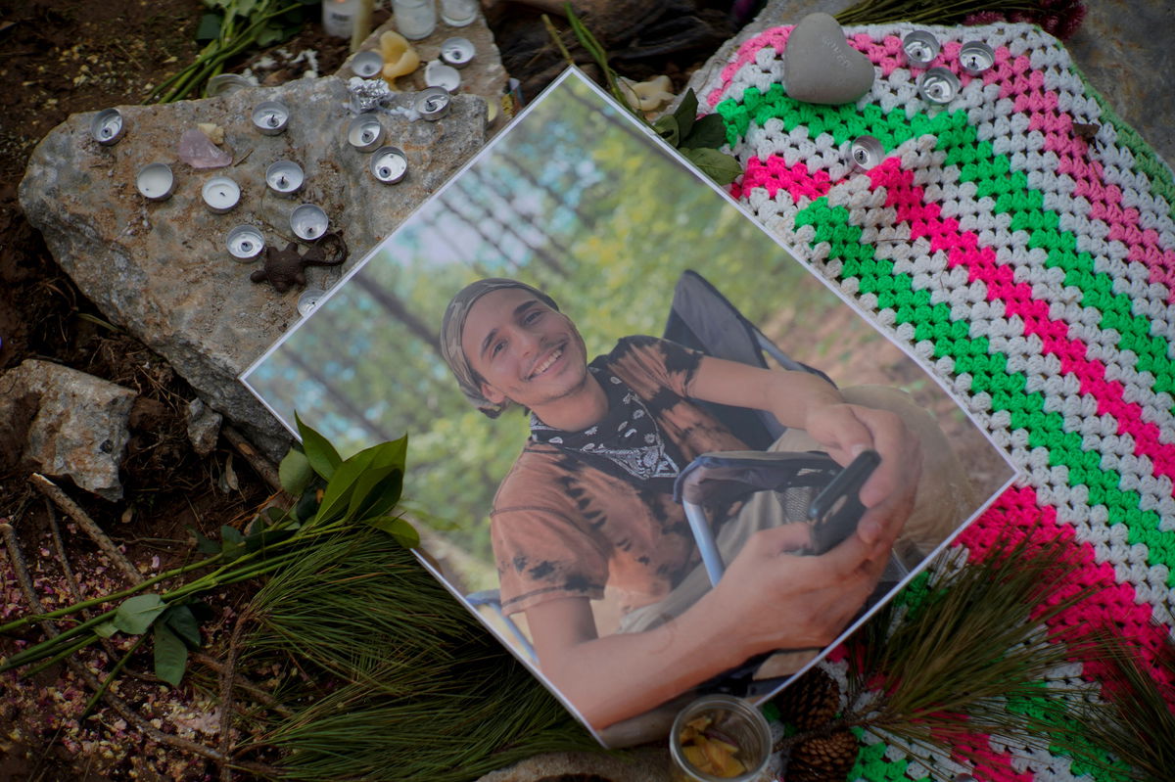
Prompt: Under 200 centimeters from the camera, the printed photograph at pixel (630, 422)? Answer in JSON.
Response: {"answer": true}

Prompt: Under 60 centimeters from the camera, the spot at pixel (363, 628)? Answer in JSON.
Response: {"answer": false}

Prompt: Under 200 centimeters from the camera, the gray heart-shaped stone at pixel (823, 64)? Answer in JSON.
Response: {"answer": true}

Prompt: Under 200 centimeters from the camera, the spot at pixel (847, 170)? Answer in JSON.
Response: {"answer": true}

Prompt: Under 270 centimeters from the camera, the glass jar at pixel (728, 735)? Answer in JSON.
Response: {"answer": true}

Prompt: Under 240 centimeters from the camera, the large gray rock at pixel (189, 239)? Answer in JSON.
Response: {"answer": true}

